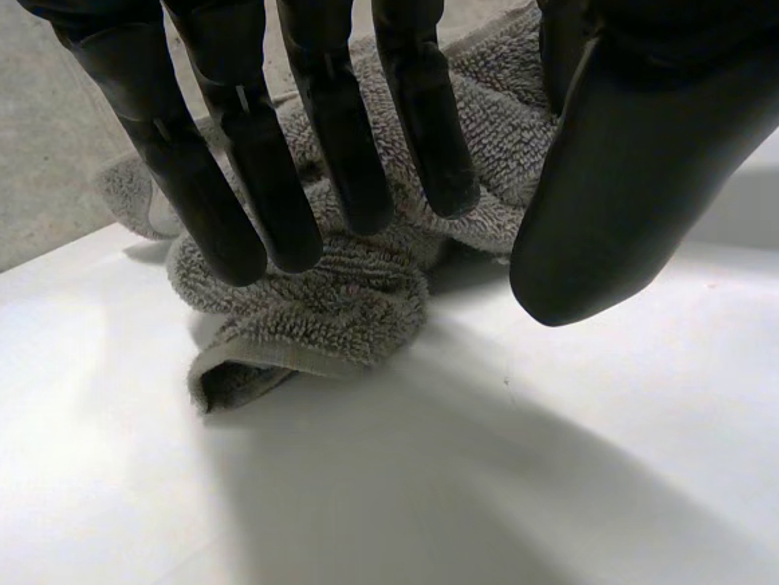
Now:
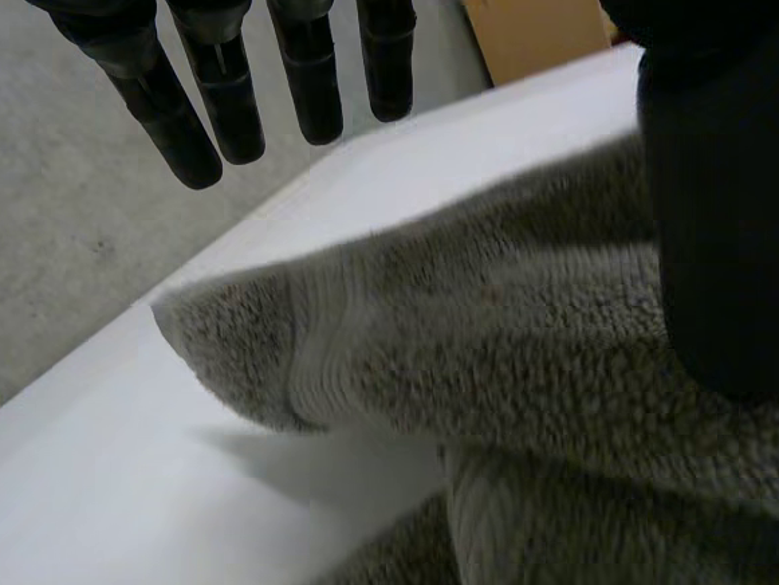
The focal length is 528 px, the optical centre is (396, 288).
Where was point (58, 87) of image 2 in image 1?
out of view
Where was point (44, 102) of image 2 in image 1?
out of view
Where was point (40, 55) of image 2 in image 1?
out of view
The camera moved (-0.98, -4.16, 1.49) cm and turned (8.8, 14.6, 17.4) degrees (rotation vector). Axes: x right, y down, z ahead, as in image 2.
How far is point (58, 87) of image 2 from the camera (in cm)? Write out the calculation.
Match in image 1: out of view, so can't triangulate
Depth by eye ~ 58.3 cm
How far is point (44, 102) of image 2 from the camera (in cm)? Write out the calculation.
Match in image 1: out of view, so can't triangulate
Depth by eye ~ 57.1 cm
